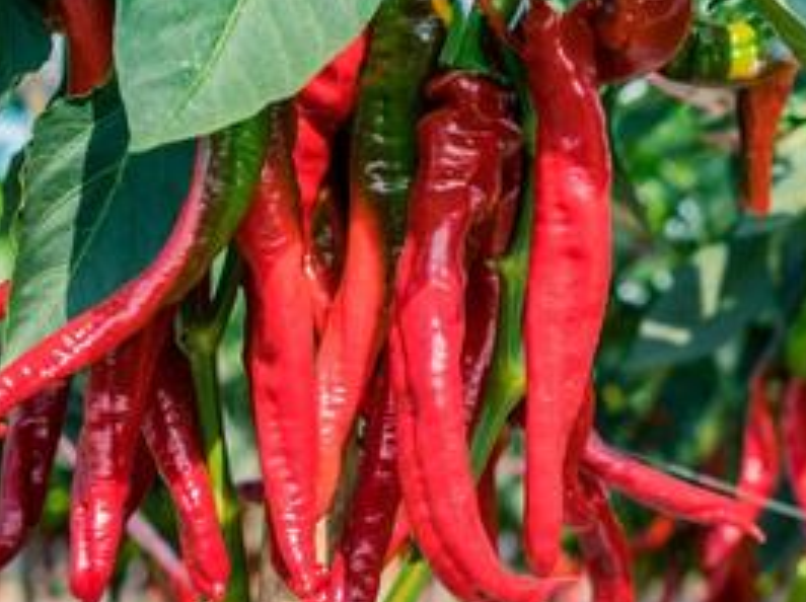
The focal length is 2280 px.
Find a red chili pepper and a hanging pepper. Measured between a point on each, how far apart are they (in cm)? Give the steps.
Red chili pepper: at (564, 256), depth ≈ 62.3 cm
Hanging pepper: at (387, 144), depth ≈ 63.8 cm
Difference in the image plane ≈ 5.9 cm
Depth difference = 63.8 - 62.3 = 1.5 cm
Total distance = √(difference in the image plane² + depth difference²) = √(5.9² + 1.5²) = 6.1 cm
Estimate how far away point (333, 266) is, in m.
0.651
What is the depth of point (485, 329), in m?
0.655
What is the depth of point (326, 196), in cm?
65.6
